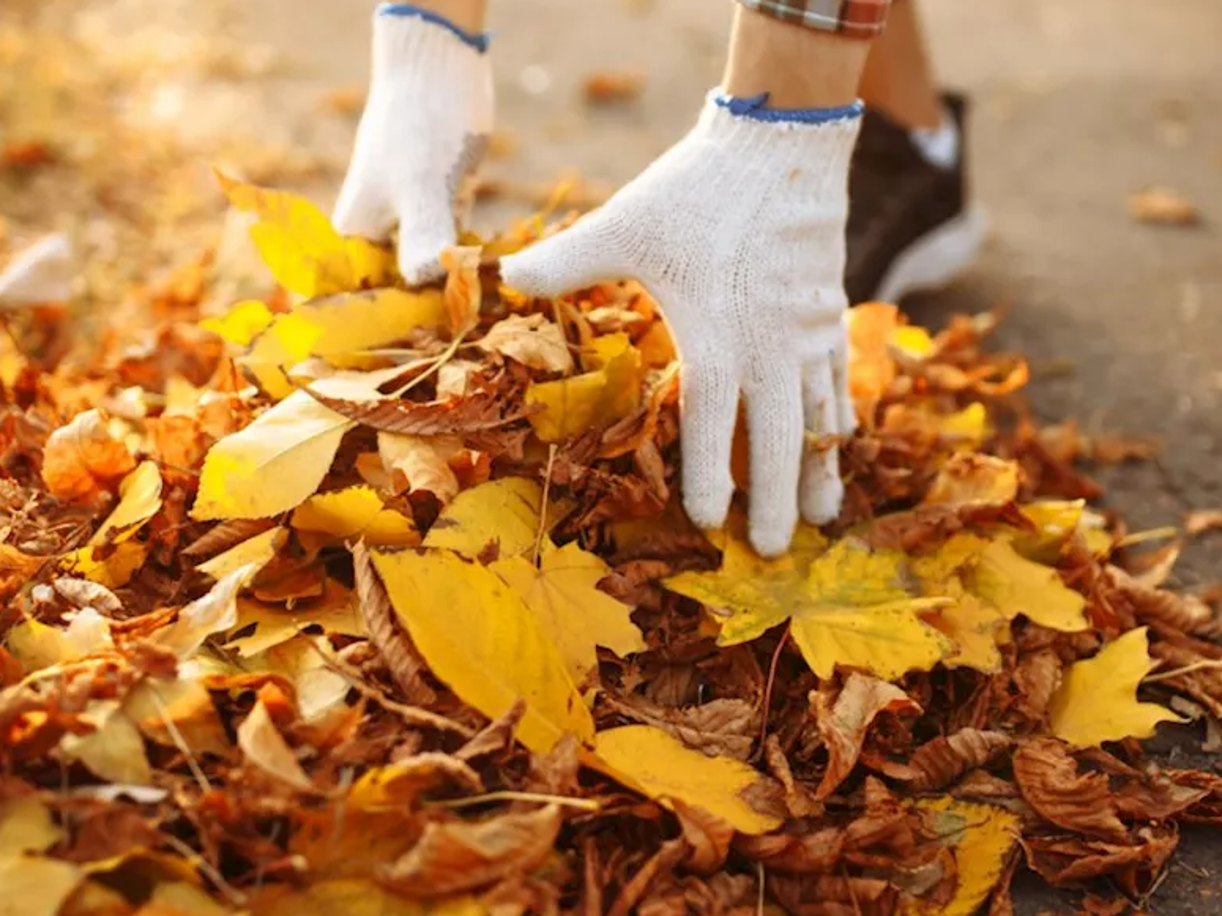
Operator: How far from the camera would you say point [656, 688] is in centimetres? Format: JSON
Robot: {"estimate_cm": 82.1}
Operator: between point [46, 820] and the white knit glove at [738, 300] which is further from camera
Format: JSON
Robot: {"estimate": "white knit glove at [738, 300]"}
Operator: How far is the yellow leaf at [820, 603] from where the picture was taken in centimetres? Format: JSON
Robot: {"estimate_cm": 83.5}
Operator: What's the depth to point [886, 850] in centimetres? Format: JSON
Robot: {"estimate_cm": 77.3}
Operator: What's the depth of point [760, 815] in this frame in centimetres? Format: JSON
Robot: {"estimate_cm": 76.1}
